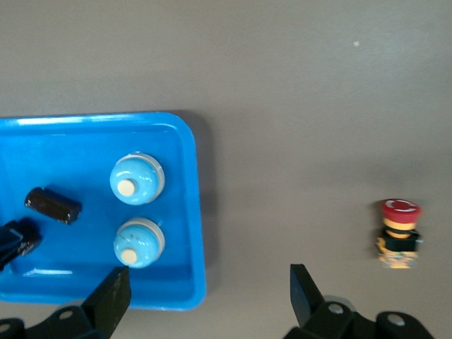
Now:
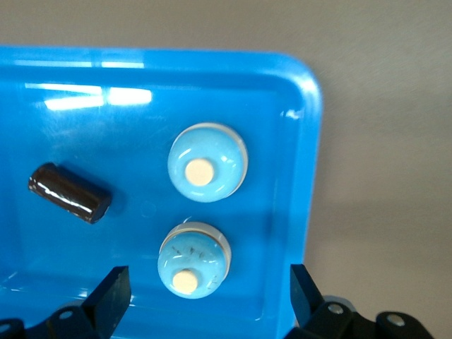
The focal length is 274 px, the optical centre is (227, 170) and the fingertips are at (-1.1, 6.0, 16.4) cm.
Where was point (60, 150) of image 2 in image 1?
[44, 178]
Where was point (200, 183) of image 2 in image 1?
[128, 194]
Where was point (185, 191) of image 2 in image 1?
[122, 199]
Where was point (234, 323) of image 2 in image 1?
[172, 284]
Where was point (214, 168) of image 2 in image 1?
[135, 184]
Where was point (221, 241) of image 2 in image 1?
[153, 228]
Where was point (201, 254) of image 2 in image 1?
[137, 238]
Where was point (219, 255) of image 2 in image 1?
[150, 237]
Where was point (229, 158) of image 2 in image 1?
[145, 176]
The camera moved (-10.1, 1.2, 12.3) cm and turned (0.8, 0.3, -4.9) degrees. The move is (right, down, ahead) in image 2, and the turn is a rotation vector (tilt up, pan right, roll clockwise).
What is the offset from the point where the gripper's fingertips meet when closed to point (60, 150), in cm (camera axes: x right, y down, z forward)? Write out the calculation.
Match in image 1: (44, 178)
Lens distortion: small, but there's too little parallax to triangulate reliably
Estimated depth ≈ 24.5 cm
Right of the camera ≈ -15.1 cm
Down from the camera ≈ -1.8 cm
From the fingertips = (right, down, depth) − fingertips = (-15.1, -1.8, 24.5) − (-1.1, 6.0, 16.4) = (-14.0, -7.8, 8.1) cm
Between the fingers? no
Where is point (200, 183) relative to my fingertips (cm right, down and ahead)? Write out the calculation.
Match in image 1: (128, 194)
Lens distortion: small
Corrected for the turn = (128, 194) rotated by (-0.8, -0.3, 4.9) degrees = (124, 189)
Shift in x = 124 − 200 = -76 px
Pixels from centre = 124 − 227 = -103 px
Depth = (focal length × move right − pixels from centre × move ahead) ÷ shift = (274 × (-10.1) − (-103) × 12.3) ÷ (-76) = (-2767.4 − (-1266.9)) ÷ (-76) = -1500.5 ÷ (-76) = 19.7 cm
Right of the camera = (x − centre x) × depth ÷ focal length = (200 − 227) × 19.7 ÷ 274 = -1.9 cm
Down from the camera = (y − centre y) × depth ÷ focal length = (183 − 170) × 19.7 ÷ 274 = 0.9 cm
From the fingertips = (right, down, depth) − fingertips = (-1.9, 0.9, 19.7) − (-1.1, 6.0, 16.4) = (-0.8, -5.1, 3.3) cm
Between the fingers? no
